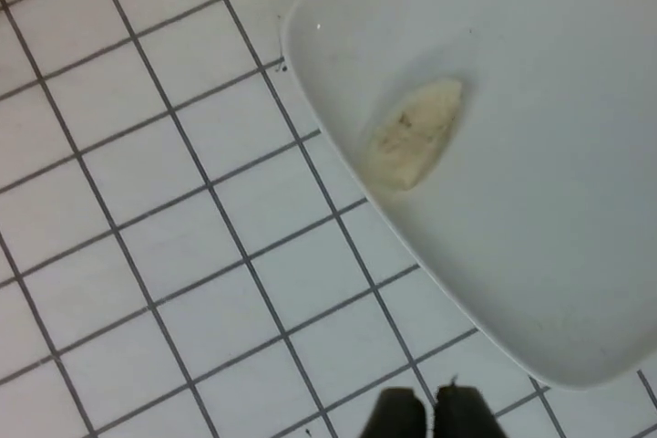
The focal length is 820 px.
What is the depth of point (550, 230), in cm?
39.7
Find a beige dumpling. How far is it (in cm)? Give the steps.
Position in the image: (412, 135)
Edge pixels: (380, 184), (447, 78)
Size in the image = sqrt((447 - 380)^2 + (184 - 78)^2) = 125 px
True size: about 5.7 cm
Depth = focal length * true size / size in the image = 820 * 5.7 / 125 = 37.4 cm
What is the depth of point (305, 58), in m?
0.381
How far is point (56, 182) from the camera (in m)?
0.387
